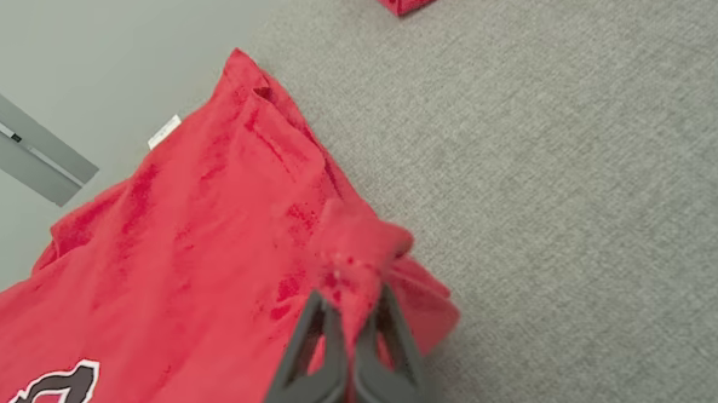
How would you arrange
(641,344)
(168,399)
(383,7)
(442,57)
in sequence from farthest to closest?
(383,7) > (442,57) > (168,399) > (641,344)

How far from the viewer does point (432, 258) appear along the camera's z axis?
0.192 metres

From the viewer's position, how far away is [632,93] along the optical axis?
0.189m

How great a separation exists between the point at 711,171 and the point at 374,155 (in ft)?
0.384

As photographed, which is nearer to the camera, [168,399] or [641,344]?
[641,344]

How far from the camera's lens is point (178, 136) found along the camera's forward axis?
34.0 cm

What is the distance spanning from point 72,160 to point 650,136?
30.24 inches

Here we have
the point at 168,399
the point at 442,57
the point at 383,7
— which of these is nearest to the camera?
the point at 168,399

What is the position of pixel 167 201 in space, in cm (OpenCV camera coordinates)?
(-9.6, 0.0, 30.0)

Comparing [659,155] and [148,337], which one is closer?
[659,155]

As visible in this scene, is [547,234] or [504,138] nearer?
[547,234]

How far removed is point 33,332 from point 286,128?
177 millimetres

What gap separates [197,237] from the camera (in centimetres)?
26.7

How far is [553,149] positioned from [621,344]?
0.068 m

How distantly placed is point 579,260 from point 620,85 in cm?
6.3

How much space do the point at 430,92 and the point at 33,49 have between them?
64.5cm

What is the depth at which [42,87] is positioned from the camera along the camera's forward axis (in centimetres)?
73.5

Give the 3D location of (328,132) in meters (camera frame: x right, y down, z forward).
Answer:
(-0.013, -0.030, 0.270)

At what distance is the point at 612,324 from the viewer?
0.152 metres

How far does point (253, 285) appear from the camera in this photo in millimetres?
220

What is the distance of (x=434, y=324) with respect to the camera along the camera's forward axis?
5.94 inches

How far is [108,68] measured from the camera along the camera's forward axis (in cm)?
75.2

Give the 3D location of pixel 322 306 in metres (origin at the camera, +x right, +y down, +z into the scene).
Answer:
(-0.006, 0.017, 0.096)
